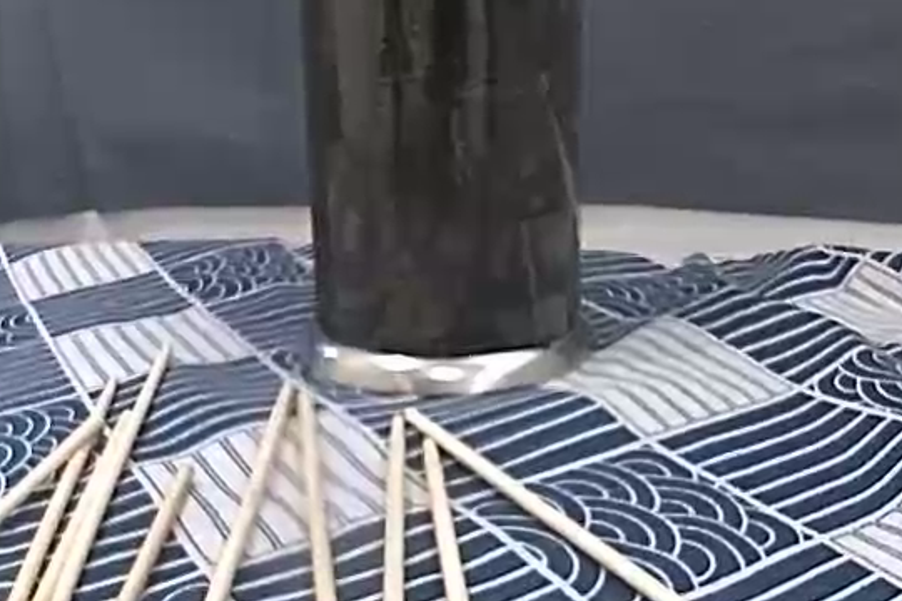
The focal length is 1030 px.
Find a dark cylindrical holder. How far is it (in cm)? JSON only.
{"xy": [435, 47], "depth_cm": 32.9}
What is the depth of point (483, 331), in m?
0.375
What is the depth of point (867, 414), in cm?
35.0
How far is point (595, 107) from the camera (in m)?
0.580
